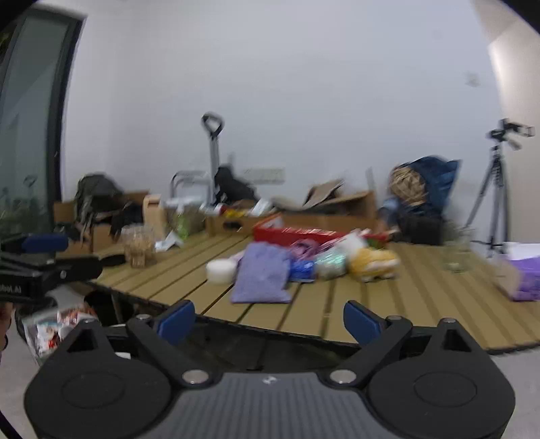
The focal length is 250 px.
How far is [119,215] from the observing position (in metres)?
1.072

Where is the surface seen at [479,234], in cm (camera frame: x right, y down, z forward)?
(119.4, -5.5, 107.3)

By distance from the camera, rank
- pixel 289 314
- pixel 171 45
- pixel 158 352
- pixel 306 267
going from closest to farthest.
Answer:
1. pixel 158 352
2. pixel 289 314
3. pixel 306 267
4. pixel 171 45

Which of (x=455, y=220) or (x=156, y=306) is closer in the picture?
(x=156, y=306)

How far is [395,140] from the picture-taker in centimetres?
112.0

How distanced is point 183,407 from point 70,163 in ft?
7.008

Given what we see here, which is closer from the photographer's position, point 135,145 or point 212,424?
point 212,424

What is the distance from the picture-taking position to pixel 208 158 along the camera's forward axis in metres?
1.437

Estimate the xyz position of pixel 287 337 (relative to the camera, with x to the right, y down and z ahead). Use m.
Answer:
(0.021, 0.121, 0.309)

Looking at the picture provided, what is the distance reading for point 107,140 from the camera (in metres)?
1.612

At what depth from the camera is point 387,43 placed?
3.154 feet

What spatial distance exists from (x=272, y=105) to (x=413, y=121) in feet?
2.567

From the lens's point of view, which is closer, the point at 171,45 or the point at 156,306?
the point at 156,306

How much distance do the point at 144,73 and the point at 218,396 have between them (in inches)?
82.96

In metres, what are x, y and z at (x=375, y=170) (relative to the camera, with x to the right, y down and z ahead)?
(0.545, -0.385, 1.193)

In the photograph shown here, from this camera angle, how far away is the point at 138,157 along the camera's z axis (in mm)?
1569

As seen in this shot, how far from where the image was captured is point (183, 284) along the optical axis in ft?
1.509

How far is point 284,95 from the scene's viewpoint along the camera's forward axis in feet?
4.013

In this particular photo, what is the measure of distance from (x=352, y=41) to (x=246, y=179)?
3.455ft

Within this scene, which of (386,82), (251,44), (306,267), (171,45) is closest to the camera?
(306,267)

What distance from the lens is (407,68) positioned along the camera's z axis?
38.40 inches

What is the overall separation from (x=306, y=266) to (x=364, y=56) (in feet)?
4.238

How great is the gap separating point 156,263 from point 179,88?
1.379 m
